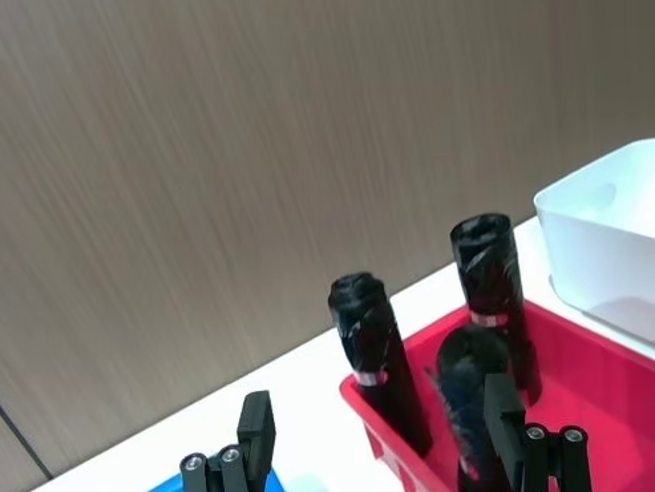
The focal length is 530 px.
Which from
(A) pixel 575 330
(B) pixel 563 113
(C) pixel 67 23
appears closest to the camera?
(A) pixel 575 330

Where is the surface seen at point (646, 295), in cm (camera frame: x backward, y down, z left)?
(-41.6, 4.1, -26.3)

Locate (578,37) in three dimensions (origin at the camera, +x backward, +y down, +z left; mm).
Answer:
(-650, -270, -326)

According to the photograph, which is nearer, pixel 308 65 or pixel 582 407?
pixel 582 407

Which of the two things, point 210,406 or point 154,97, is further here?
point 210,406

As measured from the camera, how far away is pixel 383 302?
1.196 ft

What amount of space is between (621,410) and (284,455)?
0.901 ft

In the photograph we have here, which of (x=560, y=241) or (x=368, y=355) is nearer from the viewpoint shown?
(x=368, y=355)

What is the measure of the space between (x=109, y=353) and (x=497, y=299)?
1.189ft

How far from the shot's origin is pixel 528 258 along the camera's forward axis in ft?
2.034

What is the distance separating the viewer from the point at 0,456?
49.4 centimetres

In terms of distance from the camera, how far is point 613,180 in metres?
0.549

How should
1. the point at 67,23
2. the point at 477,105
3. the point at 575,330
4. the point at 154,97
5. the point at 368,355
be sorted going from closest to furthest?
the point at 368,355 → the point at 575,330 → the point at 67,23 → the point at 154,97 → the point at 477,105

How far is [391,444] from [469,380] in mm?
119

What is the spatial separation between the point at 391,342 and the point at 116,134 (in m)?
0.299

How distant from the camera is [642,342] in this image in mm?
449

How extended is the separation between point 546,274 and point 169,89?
44.0 centimetres

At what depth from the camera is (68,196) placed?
463mm

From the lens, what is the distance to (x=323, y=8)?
511mm

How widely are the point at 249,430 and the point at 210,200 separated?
14.85 inches

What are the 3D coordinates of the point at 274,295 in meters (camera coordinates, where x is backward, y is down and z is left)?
(-0.573, 0.054, 0.057)

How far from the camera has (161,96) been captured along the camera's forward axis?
0.473 meters

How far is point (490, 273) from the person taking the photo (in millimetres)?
375
